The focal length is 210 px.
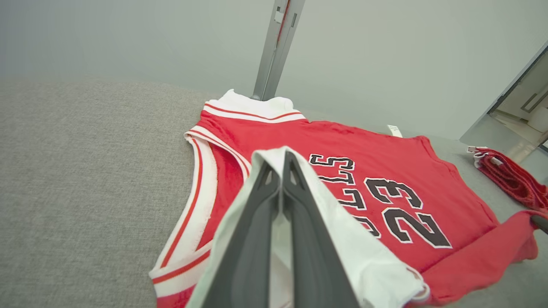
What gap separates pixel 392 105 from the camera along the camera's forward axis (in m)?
0.81

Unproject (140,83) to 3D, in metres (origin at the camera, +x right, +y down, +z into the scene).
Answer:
(-0.213, -0.103, 0.330)

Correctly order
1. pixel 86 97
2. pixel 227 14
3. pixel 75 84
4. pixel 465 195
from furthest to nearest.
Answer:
pixel 227 14 → pixel 465 195 → pixel 75 84 → pixel 86 97

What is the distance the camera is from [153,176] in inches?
7.48

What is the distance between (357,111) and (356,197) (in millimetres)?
641

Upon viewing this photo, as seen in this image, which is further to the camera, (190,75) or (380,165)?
(190,75)

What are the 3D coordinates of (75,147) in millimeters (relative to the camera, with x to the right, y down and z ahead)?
(-188, 0, 192)

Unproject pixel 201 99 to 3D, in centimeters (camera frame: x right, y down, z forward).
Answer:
(-11.4, -7.6, 33.2)

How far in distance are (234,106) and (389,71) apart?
0.63 m

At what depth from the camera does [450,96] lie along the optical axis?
0.82 metres

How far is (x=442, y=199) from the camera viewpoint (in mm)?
285

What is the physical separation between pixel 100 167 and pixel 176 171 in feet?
0.21

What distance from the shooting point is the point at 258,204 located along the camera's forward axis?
0.238 feet

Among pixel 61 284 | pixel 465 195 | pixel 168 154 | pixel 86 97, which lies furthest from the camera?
pixel 465 195

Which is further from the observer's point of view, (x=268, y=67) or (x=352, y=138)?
(x=268, y=67)

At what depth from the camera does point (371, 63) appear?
688 mm

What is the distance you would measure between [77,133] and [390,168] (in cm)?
39.2

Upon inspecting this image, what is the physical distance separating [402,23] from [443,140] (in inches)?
14.91

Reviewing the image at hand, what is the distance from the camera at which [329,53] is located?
0.65m

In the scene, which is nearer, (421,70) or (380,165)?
(380,165)

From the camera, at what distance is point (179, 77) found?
629 millimetres

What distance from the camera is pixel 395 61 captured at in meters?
0.70

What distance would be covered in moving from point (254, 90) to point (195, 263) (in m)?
0.61
